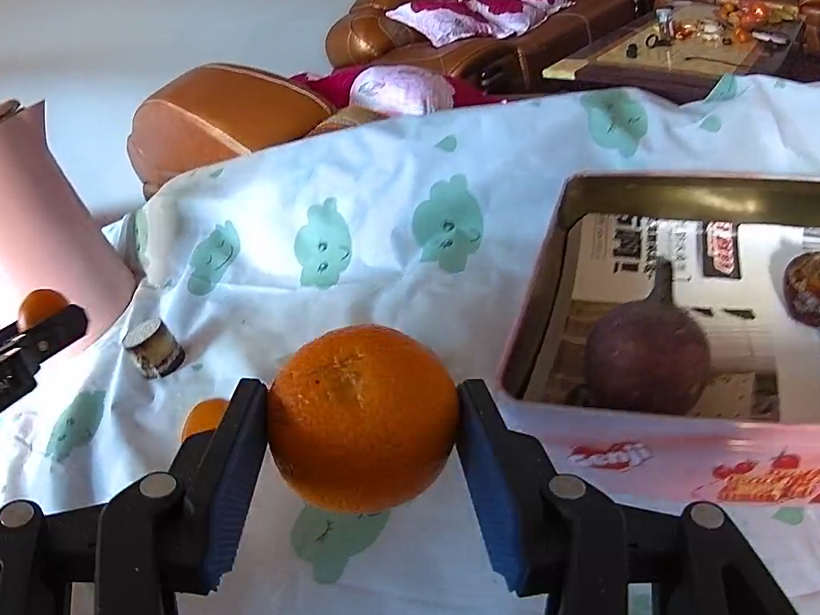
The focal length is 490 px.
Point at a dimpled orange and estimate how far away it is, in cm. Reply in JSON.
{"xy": [365, 418], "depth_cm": 10.0}
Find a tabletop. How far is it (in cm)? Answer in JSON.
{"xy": [353, 210], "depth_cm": 33.3}
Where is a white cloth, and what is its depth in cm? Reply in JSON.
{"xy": [393, 194], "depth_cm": 31.6}
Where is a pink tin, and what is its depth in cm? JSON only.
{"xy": [745, 458], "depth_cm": 10.8}
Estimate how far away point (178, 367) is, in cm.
30.6
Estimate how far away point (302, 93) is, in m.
1.220
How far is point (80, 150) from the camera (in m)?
2.008
